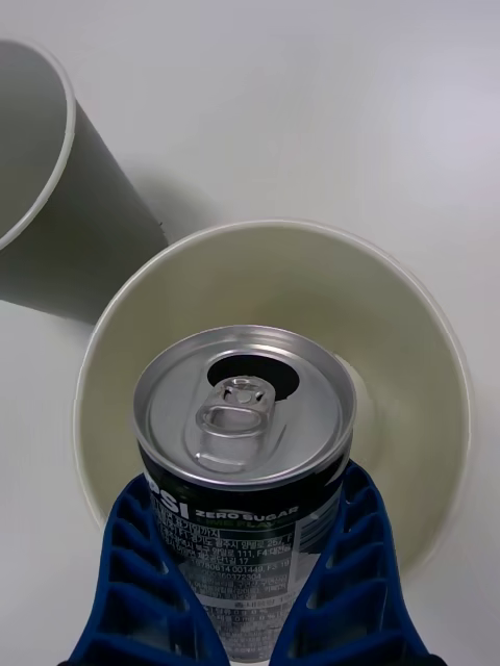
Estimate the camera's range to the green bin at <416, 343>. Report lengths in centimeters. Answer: Around 26.2 centimeters.
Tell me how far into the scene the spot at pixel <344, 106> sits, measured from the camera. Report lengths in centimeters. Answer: Around 50.2 centimeters.
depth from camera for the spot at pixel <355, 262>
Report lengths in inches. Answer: Around 9.5 inches.
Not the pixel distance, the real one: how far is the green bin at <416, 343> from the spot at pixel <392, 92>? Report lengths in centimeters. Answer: Around 39.1 centimeters.
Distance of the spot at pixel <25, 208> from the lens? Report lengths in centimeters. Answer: Around 44.3 centimeters.
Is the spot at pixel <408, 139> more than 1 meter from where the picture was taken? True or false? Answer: False.
